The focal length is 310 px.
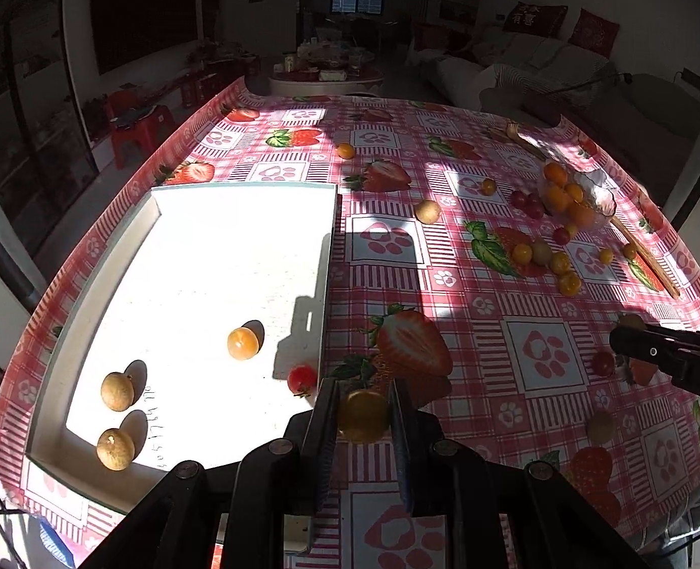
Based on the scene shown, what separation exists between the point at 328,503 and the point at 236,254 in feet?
0.69

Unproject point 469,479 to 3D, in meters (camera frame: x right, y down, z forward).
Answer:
(0.028, 0.046, 0.060)

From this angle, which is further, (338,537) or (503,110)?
(503,110)

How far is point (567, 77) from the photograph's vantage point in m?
1.17

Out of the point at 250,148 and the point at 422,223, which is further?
the point at 250,148

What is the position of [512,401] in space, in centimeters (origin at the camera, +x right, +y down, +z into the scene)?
(11.3, 8.0, 18.5)

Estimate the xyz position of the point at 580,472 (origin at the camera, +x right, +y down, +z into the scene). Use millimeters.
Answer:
(162, 129, 144)

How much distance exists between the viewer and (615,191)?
0.42m

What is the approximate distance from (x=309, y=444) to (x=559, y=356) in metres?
0.23

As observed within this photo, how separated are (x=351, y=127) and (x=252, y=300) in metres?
0.38

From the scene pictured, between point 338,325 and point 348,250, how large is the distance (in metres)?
0.08

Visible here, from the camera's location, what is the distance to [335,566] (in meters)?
0.12

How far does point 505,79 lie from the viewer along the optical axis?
1.20 m

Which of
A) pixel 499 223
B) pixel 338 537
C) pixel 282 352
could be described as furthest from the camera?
pixel 499 223

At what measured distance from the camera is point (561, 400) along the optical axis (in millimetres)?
183

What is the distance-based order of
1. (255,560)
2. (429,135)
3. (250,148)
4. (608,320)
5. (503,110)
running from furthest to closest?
(503,110) → (429,135) → (250,148) → (608,320) → (255,560)

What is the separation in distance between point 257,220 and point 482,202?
25.7cm

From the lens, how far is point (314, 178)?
1.170ft

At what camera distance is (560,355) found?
0.21 metres

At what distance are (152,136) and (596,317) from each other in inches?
87.12

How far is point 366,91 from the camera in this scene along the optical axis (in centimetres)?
160.3

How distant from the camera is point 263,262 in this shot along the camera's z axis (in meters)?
0.26

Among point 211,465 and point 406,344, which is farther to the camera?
point 406,344
